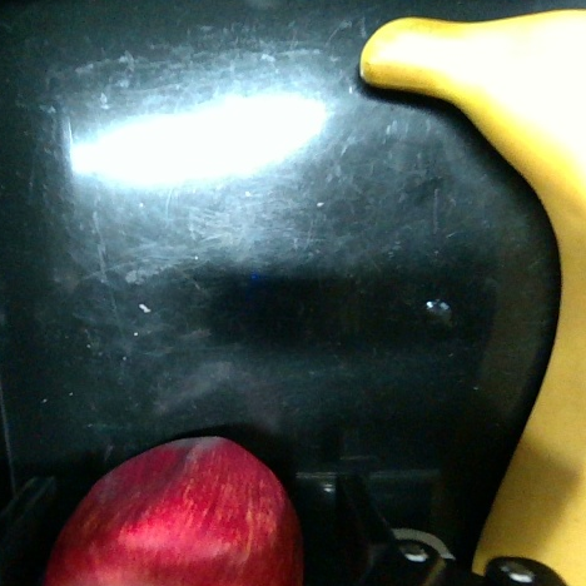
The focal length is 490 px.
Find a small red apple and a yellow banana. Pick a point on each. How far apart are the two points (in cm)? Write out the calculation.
Small red apple: at (190, 521), depth ~ 11.7 cm
Yellow banana: at (539, 79), depth ~ 11.7 cm
Offset in the image plane ~ 13.7 cm
Depth offset = 11.7 - 11.7 = 0.0 cm
Total distance = sqrt(offset in the image plane**2 + depth offset**2) = sqrt(13.7**2 + 0.0**2) = 13.7 cm
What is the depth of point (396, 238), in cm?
15.0
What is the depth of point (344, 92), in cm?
14.3
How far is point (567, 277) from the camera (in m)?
0.136
